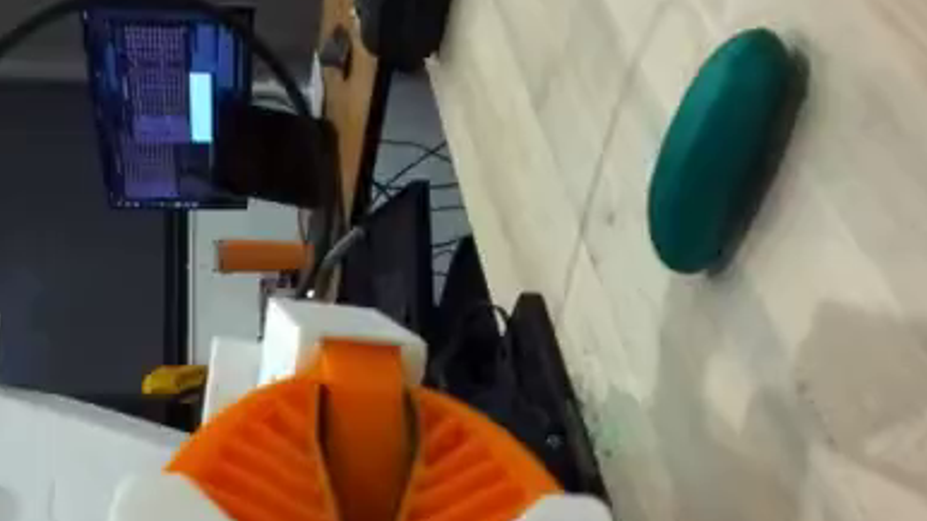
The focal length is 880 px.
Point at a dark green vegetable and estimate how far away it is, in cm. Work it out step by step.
Pixel: (724, 145)
Edges: (666, 268), (776, 35)
Size in pixels = sqrt((776 - 666)^2 + (268 - 35)^2) = 258 px
Actual size ≈ 8.7 cm
Depth = focal length * actual size / size in pixels = 880 * 8.7 / 258 = 29.7 cm
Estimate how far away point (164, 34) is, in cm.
156.7
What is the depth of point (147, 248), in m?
2.112
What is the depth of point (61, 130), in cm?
216.4
